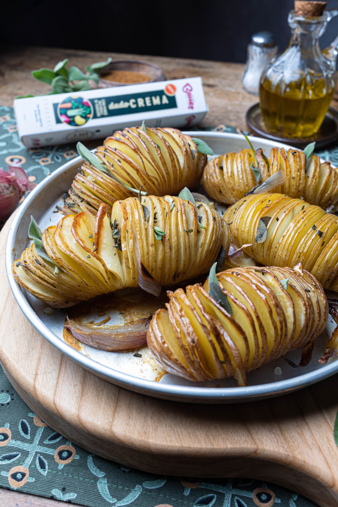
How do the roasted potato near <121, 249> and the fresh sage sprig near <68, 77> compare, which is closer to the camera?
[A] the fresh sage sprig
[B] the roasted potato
B
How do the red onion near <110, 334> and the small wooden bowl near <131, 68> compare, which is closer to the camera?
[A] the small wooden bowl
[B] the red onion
B
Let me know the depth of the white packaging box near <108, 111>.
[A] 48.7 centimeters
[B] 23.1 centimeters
A
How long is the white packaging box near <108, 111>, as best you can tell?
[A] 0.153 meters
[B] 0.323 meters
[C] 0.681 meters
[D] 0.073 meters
A
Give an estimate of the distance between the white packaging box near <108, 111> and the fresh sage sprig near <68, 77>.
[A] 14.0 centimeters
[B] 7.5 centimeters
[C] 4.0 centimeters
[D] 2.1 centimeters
B
